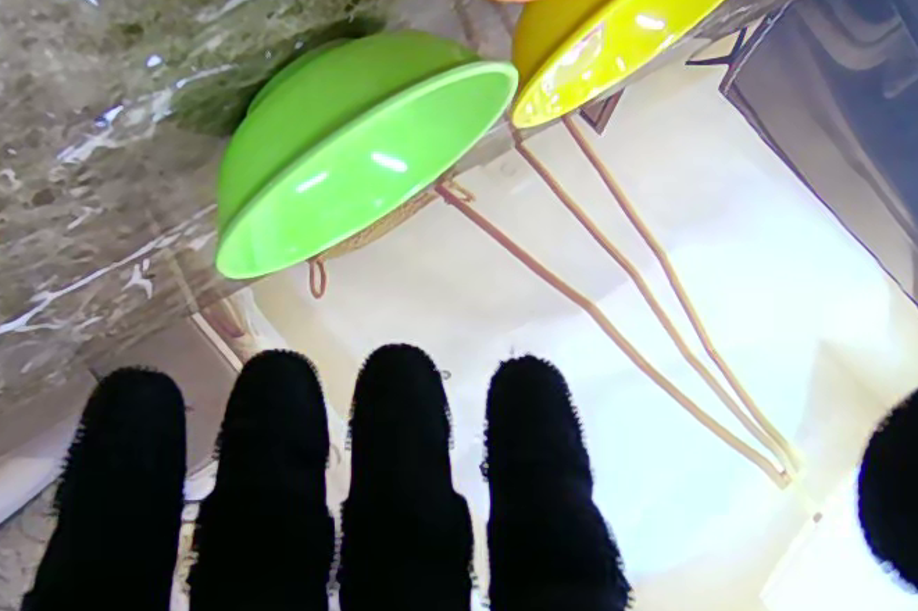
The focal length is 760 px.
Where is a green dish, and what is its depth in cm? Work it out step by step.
Location: (377, 110)
Opposite edges: (221, 222), (465, 48)
Span in pixels = sqrt((465 - 221)**2 + (222 - 48)**2) = 300 px
True span ~ 11.1 cm
Depth = focal length * true span / span in pixels = 760 * 11.1 / 300 = 28.1 cm
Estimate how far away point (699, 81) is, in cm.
95.9
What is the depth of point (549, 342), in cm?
75.4
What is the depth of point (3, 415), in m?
0.530
